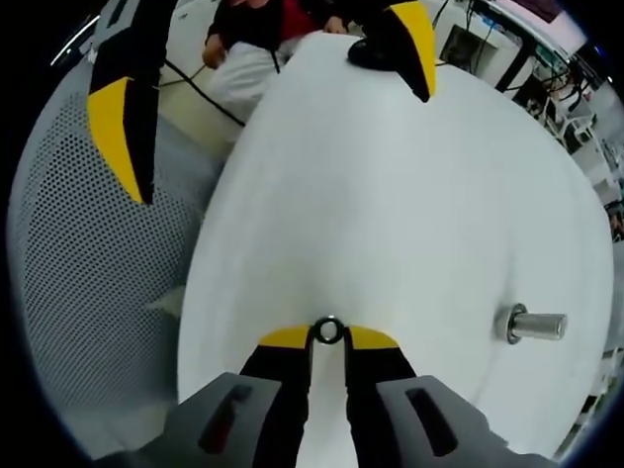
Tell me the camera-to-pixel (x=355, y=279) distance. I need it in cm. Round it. approx. 13 cm
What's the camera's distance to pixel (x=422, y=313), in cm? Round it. approx. 12 cm
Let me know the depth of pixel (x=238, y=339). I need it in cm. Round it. approx. 12 cm
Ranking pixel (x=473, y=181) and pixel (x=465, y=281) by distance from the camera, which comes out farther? pixel (x=473, y=181)
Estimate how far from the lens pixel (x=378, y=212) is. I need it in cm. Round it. approx. 14 cm
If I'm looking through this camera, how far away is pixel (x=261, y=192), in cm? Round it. approx. 15 cm
